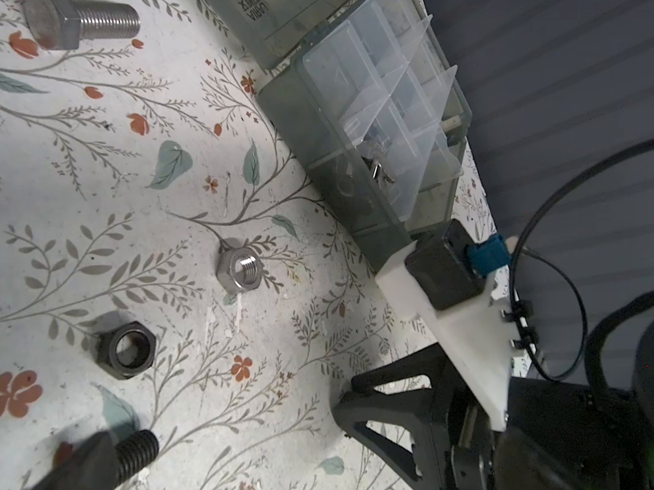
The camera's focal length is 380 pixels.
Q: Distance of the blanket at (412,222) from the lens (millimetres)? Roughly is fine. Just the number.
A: Not in the image.
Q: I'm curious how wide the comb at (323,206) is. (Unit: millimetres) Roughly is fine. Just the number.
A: Comb not found.
